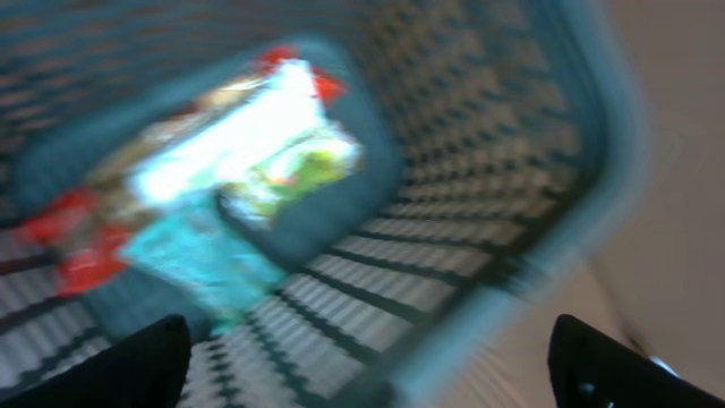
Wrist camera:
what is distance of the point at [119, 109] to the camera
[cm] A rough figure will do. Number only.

34

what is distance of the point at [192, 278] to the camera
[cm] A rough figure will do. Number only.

34

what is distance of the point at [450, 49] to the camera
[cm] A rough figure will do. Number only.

33

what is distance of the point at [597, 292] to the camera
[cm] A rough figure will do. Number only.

65

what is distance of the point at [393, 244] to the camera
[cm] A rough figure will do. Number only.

33

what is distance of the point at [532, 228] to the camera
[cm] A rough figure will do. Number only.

24

